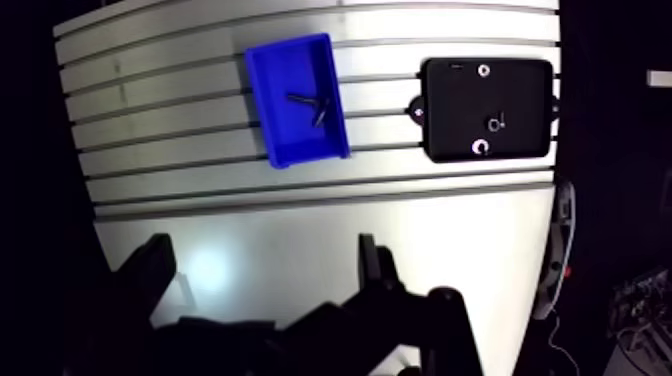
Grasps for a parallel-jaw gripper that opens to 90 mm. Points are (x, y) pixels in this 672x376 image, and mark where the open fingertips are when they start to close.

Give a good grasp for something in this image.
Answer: [[282, 103], [346, 91]]

